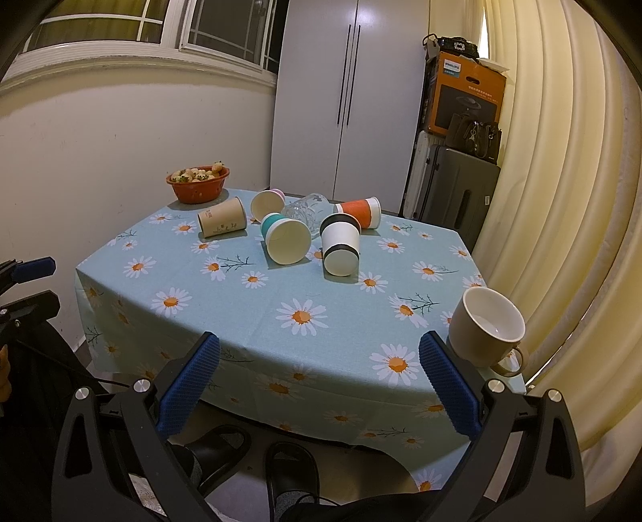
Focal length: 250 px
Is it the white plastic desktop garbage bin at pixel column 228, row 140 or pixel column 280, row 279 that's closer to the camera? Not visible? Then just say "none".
none

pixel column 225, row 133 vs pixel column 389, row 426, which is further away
pixel column 225, row 133

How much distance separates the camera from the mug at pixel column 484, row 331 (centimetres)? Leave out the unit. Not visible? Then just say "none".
21.4

